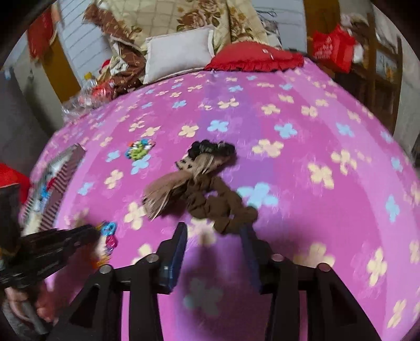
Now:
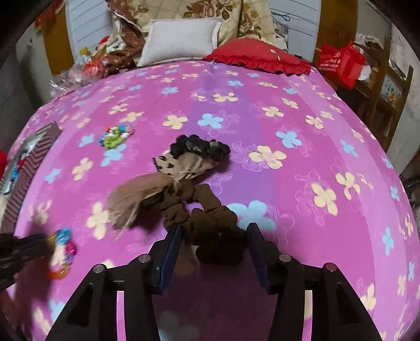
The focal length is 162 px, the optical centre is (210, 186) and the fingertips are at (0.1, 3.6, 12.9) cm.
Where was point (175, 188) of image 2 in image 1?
[195, 181]
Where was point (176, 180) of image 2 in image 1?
[195, 175]
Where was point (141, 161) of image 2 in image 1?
[165, 166]
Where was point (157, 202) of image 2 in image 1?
[182, 193]
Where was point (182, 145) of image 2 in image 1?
[197, 148]
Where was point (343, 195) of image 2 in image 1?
[339, 171]
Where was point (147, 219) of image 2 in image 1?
[176, 208]
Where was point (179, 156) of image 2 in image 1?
[196, 157]
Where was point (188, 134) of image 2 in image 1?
[201, 140]
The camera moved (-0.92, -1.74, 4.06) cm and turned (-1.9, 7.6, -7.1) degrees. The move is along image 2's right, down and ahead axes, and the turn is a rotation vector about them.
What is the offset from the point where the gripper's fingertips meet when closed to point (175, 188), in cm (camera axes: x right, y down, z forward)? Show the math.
Match in image 1: (195, 181)
Lens distortion: small
With the camera's turn undone = (195, 181) rotated by (1.9, -7.6, 7.1) degrees = (174, 172)
Parallax in y = 172 − 188 = -16 px
Pixels from centre = 172 − 186 = -14 px
Depth = (focal length × move down − pixels from centre × move ahead) ÷ parallax = (162 × (-1.74) − (-14) × 4.06) ÷ (-16) = (-281.88 − (-56.84)) ÷ (-16) = -225.04 ÷ (-16) = 14.1 cm
Right of the camera = (x − centre x) × depth ÷ focal length = (175 − 210) × 14.1 ÷ 162 = -3.0 cm
Down from the camera = (y − centre y) × depth ÷ focal length = (188 − 186) × 14.1 ÷ 162 = 0.2 cm
From the fingertips = (right, down, depth) − fingertips = (-3.0, 0.2, 14.1) − (0.1, 3.6, 12.9) = (-3.1, -3.4, 1.2) cm
Between the fingers? no
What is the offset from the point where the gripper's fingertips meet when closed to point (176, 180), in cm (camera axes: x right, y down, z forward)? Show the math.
Match in image 1: (195, 175)
Lens distortion: small
With the camera's turn undone = (195, 175) rotated by (1.9, -7.6, 7.1) degrees = (175, 166)
Parallax in y = 166 − 180 = -14 px
Pixels from centre = 166 − 186 = -20 px
Depth = (focal length × move down − pixels from centre × move ahead) ÷ parallax = (162 × (-1.74) − (-20) × 4.06) ÷ (-14) = (-281.88 − (-81.2)) ÷ (-14) = -200.68 ÷ (-14) = 14.3 cm
Right of the camera ≈ -3.2 cm
Down from the camera ≈ -0.5 cm
From the fingertips = (right, down, depth) − fingertips = (-3.2, -0.5, 14.3) − (0.1, 3.6, 12.9) = (-3.3, -4.1, 1.4) cm
Between the fingers? no
